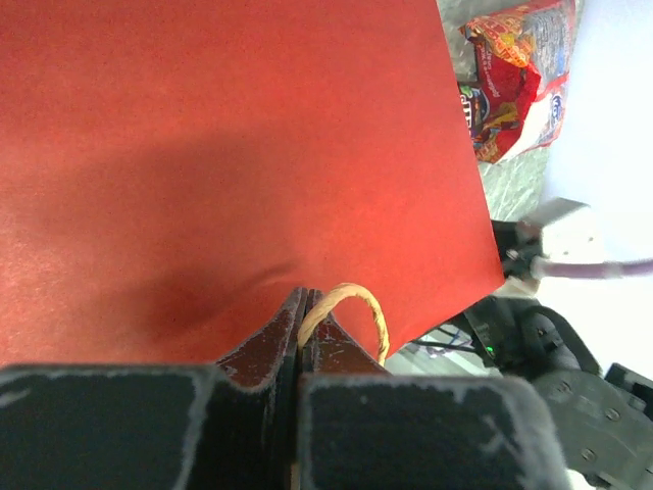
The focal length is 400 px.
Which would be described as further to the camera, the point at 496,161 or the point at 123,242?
the point at 496,161

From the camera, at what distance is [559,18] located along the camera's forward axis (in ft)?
1.53

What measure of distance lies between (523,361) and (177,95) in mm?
291

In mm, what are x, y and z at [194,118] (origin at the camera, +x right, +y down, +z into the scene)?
(-49, -48, 148)

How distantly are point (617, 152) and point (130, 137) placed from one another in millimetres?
763

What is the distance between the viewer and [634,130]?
62.5cm

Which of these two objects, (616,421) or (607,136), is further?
(607,136)

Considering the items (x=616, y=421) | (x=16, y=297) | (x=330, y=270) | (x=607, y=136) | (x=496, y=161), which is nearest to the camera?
(x=16, y=297)

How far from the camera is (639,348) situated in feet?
2.37

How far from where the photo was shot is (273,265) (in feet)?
0.57

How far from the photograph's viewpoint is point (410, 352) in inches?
27.01

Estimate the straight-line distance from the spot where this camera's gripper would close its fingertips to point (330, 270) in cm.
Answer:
4.1

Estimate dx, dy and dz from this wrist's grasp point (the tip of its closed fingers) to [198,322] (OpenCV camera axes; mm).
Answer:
(-50, 10, 5)

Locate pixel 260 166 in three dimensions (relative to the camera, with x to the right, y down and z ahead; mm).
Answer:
(-27, -34, 166)

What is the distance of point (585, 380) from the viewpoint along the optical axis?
23.6 centimetres

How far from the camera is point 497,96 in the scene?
48.9 centimetres

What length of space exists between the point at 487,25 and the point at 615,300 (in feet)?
1.93

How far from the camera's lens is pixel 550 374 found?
24.8cm

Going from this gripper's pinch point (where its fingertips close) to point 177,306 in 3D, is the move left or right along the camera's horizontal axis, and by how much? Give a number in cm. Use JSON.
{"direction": "left", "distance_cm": 5.7}

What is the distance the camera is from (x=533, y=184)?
0.69 meters

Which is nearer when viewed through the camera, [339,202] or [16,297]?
[16,297]

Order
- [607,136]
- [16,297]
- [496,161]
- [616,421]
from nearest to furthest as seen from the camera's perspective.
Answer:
[16,297] → [616,421] → [496,161] → [607,136]

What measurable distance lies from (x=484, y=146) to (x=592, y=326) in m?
0.52

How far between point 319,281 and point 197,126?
3.32 inches

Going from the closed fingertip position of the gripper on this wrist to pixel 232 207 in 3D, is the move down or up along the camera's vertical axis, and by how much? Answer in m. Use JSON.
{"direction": "up", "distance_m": 0.035}

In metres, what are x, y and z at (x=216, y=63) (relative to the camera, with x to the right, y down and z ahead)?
(-0.042, -0.071, 0.154)

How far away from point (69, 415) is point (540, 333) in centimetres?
33.0
